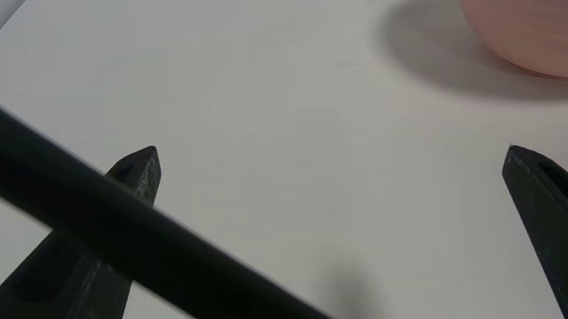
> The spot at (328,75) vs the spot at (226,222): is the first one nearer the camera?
no
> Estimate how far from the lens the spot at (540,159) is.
4.3 inches
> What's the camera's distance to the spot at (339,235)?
8.4 inches
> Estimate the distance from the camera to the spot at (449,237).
8.1 inches
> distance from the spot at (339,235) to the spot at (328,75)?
5.0 inches
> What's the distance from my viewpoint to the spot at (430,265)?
7.8 inches
